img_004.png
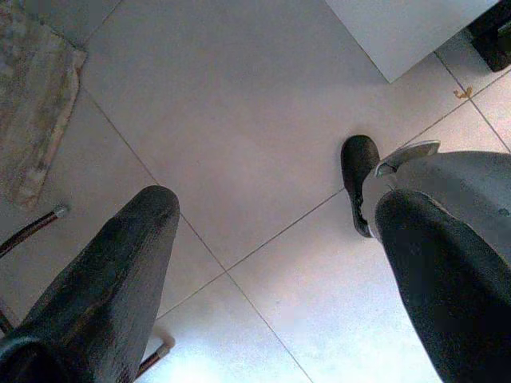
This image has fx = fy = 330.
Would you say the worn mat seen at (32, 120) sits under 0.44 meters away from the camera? Nope.
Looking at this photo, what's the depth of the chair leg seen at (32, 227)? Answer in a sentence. I'd estimate 0.681 meters.
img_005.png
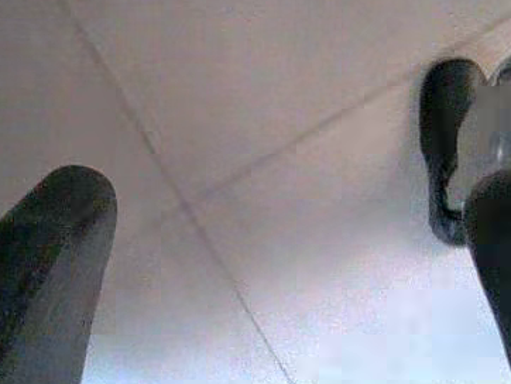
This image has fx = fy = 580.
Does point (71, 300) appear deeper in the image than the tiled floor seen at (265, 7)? Nope.
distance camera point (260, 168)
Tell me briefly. About 0.617 meters.
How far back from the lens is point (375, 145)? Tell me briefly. Approximately 0.595 meters.
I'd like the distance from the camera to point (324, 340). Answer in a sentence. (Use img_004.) I'd say 0.654 meters.
